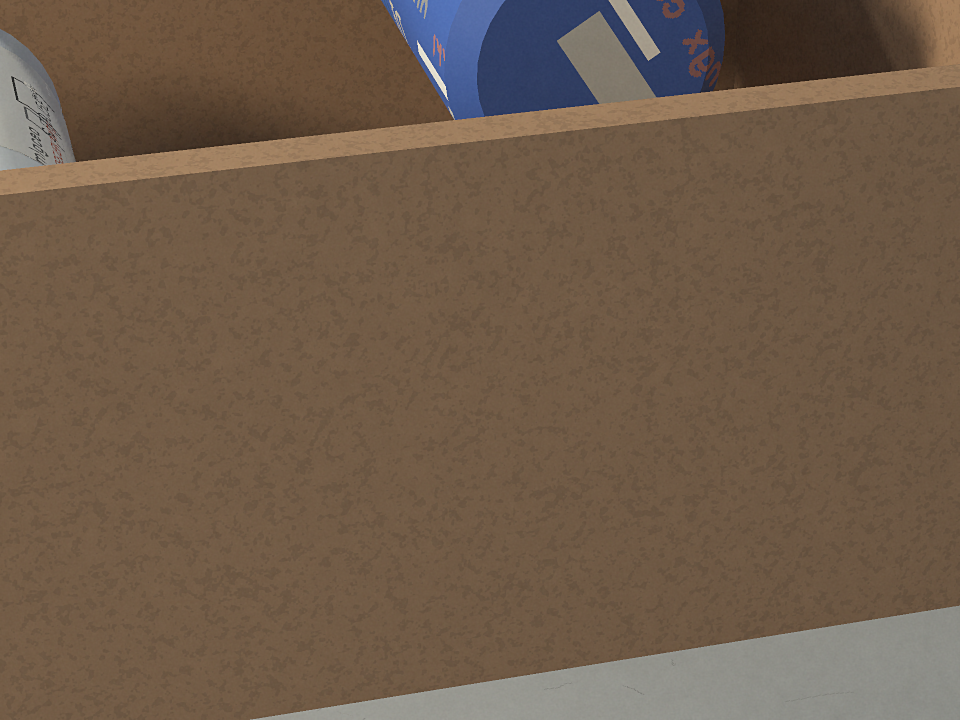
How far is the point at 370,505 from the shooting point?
48.5 centimetres

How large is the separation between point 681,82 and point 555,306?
11.4 centimetres

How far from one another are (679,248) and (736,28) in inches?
10.84

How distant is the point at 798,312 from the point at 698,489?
0.138 ft

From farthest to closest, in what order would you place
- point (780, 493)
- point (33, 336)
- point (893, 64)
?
1. point (893, 64)
2. point (780, 493)
3. point (33, 336)

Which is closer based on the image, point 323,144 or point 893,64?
point 323,144

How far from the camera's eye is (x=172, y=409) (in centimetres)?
46.5

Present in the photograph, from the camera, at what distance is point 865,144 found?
476 mm

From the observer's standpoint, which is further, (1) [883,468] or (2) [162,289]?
(1) [883,468]

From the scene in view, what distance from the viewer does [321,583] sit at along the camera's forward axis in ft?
1.611

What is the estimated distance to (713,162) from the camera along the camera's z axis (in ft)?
1.540

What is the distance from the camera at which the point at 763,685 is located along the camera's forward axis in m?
0.510

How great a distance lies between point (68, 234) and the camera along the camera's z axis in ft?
1.455

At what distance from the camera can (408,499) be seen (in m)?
0.487

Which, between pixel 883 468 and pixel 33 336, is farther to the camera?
pixel 883 468

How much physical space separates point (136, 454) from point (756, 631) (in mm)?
140

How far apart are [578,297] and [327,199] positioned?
0.178 ft

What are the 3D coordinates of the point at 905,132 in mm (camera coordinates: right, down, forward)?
(81, -43, 477)

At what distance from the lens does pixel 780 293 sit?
487 mm

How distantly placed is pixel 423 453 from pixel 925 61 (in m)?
0.194

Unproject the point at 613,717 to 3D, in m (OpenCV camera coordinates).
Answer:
(0.027, 0.072, 0.501)

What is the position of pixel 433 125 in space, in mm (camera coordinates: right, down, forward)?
(-9, -43, 462)

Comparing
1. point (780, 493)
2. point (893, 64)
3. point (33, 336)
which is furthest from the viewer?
point (893, 64)
